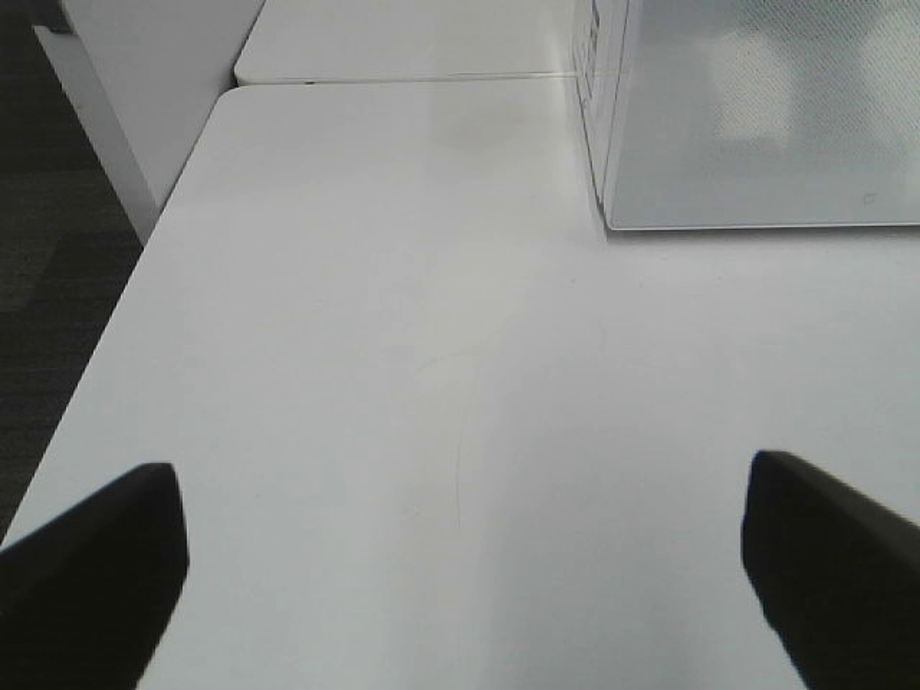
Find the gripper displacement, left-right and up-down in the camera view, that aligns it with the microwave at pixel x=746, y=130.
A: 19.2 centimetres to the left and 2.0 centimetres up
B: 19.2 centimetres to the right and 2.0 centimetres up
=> B
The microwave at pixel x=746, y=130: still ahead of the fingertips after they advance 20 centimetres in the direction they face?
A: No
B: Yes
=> B
